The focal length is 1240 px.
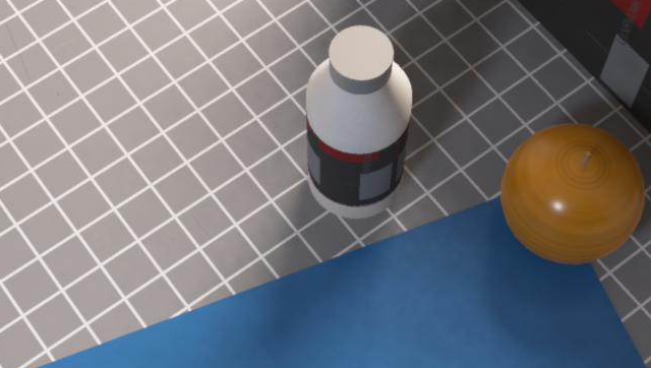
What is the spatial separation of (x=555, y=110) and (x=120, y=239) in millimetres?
255

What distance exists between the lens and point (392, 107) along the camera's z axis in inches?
23.28

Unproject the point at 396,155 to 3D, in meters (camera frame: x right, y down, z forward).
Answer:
(0.036, -0.015, 0.625)

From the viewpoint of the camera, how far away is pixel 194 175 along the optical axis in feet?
2.249

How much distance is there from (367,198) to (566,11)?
0.162m

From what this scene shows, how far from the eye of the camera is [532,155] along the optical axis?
2.043 feet

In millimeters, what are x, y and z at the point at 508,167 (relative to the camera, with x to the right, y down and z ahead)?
(94, -9, 639)

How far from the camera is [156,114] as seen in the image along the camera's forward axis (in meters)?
0.703

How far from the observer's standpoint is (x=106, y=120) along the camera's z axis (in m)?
0.701

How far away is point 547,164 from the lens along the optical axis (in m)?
0.615

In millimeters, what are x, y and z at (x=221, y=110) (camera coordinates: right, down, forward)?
(-59, -42, 704)

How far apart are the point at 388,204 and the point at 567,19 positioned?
0.492 ft

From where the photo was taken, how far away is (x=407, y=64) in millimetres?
718

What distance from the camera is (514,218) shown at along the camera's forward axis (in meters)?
0.629

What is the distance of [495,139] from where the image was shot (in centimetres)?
69.6
